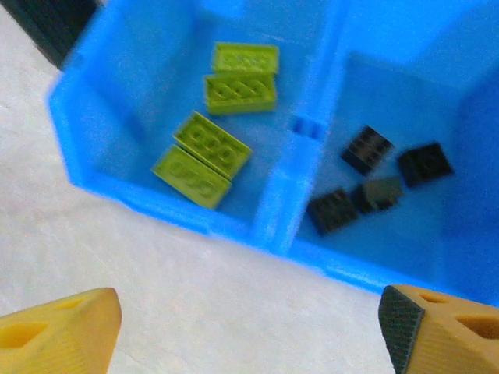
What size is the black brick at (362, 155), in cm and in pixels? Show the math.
Physical size ~ 3.7 cm
Opposite edges: (352, 167), (380, 134)
Apparent size = sqrt((380 - 352)**2 + (167 - 134)**2) = 43 px
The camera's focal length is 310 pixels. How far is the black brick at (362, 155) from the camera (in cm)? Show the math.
Depth = focal length * physical size / apparent size = 310 * 3.7 / 43 = 26.7 cm
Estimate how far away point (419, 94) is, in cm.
30.2
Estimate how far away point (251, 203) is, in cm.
27.2
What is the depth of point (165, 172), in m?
0.271
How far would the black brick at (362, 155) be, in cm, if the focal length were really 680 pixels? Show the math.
Depth = focal length * physical size / apparent size = 680 * 3.7 / 43 = 58.5 cm
